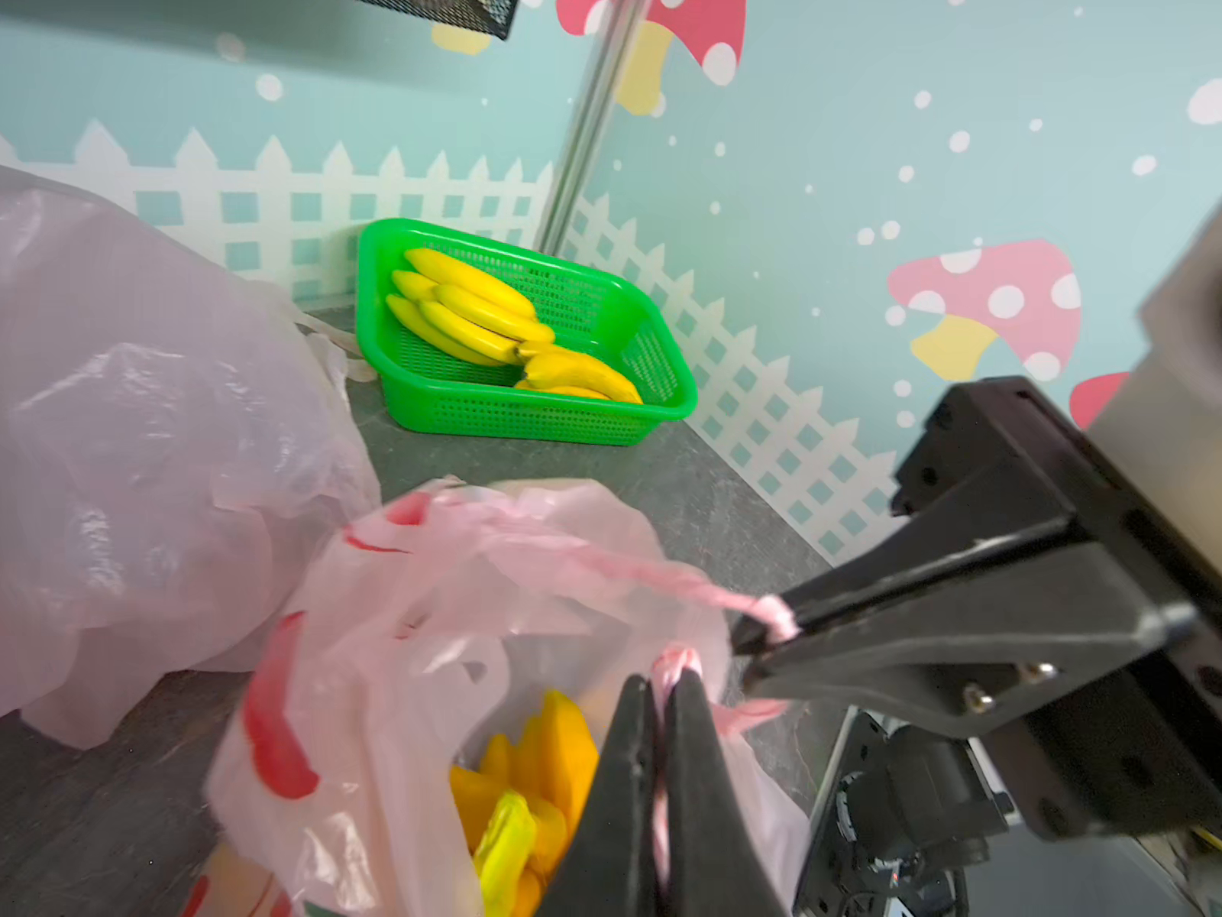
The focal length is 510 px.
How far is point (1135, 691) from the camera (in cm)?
11.7
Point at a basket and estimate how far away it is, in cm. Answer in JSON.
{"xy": [446, 396], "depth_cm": 46.9}
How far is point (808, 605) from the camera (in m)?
0.116
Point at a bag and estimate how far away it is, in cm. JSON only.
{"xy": [150, 472], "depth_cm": 24.8}
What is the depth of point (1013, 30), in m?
0.483
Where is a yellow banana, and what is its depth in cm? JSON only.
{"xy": [431, 262], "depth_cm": 59.0}
